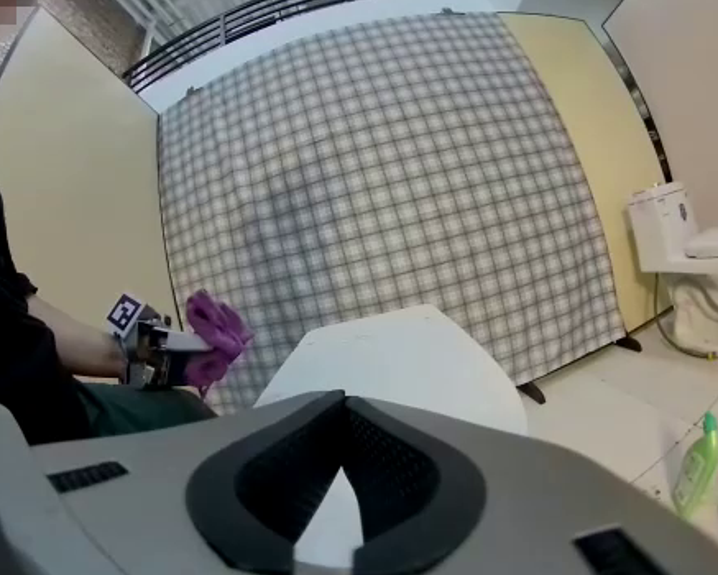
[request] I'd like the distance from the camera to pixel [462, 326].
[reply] 0.874 meters
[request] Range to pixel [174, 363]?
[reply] 0.331 meters
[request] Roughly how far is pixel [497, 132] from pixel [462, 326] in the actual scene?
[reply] 0.790 meters
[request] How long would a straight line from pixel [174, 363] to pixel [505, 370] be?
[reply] 1.025 meters
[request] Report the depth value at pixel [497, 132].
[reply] 0.831 meters
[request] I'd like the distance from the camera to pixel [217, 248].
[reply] 0.955 meters
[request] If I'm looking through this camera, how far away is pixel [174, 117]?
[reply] 0.966 meters
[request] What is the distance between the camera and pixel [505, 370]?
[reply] 0.868 meters
